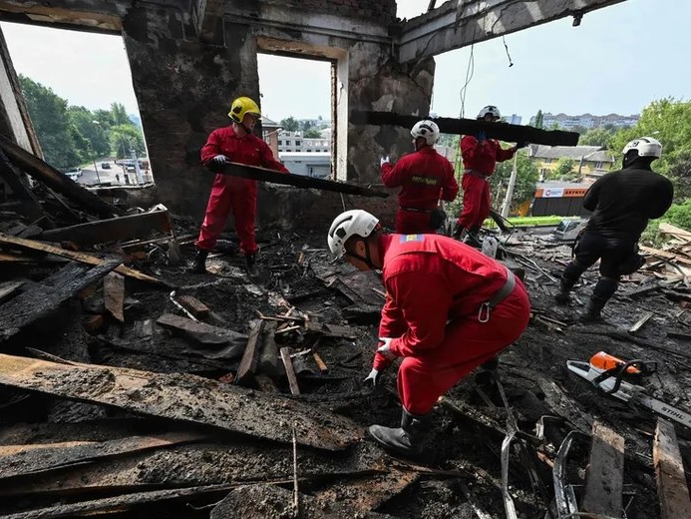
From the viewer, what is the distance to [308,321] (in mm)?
3618

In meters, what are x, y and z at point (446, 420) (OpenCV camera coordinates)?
(0.83, 1.34, 2.61)

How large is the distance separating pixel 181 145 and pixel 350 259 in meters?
4.93

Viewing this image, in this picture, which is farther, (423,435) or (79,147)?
(79,147)

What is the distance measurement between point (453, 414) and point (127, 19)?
6957mm

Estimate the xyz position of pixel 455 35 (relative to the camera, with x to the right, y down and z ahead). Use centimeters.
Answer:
(176, -358, 504)

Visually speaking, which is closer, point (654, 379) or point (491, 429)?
point (491, 429)

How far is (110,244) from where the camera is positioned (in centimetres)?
451

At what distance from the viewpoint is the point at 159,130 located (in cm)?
552

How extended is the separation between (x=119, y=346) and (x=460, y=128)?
18.5 ft

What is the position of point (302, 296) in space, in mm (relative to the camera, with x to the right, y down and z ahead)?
(-601, 527, 4413)

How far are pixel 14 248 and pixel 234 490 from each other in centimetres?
374

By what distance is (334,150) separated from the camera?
7.36 metres

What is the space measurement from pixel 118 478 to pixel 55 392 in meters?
0.72

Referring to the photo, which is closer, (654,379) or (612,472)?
(612,472)

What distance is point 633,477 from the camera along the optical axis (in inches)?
91.1

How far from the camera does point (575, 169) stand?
6683 centimetres

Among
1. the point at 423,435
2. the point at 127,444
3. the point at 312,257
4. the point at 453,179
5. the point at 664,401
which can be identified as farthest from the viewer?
the point at 312,257

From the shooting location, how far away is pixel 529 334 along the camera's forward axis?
160 inches

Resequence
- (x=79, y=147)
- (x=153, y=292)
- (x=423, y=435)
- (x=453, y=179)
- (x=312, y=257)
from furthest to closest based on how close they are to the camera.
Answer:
(x=79, y=147), (x=312, y=257), (x=453, y=179), (x=153, y=292), (x=423, y=435)

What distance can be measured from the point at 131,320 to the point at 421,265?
3.15 m

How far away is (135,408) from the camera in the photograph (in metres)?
1.92

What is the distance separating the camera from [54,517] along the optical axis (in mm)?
1449
